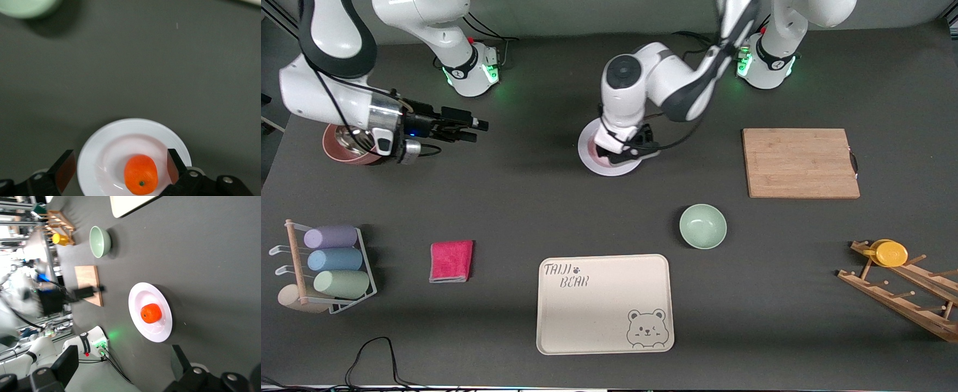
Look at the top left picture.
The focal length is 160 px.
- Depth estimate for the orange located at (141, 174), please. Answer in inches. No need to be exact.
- That's 11 inches.
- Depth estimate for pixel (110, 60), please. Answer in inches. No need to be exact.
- That's 12 inches.
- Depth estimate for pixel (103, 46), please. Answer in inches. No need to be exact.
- That's 12 inches.
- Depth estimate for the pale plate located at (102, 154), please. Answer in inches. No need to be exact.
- That's 12 inches.
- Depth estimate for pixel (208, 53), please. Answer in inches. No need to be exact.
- That's 12 inches.
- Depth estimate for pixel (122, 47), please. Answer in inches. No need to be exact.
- That's 12 inches.
